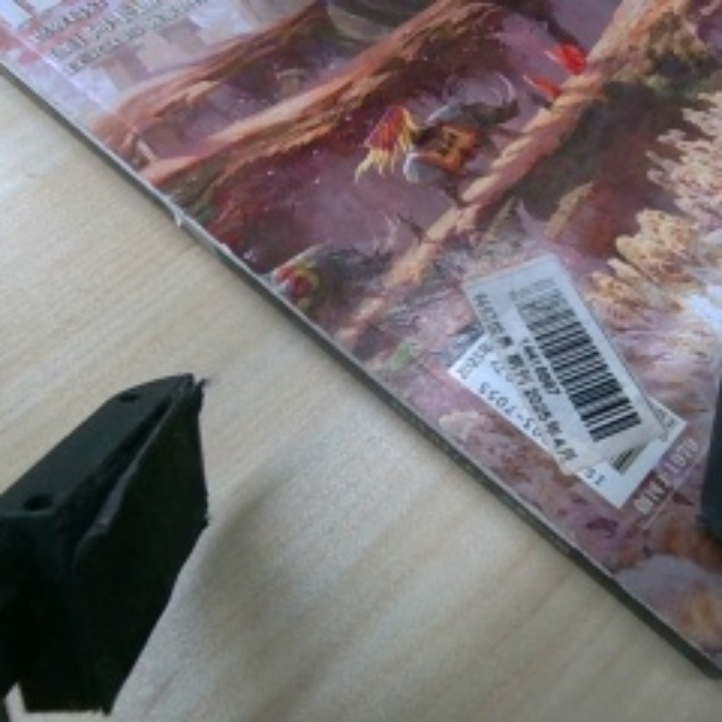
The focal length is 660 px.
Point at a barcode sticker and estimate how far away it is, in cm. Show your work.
Position in the image: (570, 374)
Edge pixels: (512, 272), (615, 456)
Apparent size = √((615 - 512)² + (456 - 272)²) = 211 px
Actual size ≈ 3.8 cm
Depth = focal length · actual size / apparent size = 660 · 3.8 / 211 = 11.9 cm
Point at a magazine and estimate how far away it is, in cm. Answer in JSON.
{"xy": [573, 203], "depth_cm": 12.9}
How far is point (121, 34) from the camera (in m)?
0.16
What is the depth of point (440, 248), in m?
0.12
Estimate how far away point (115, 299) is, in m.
0.13
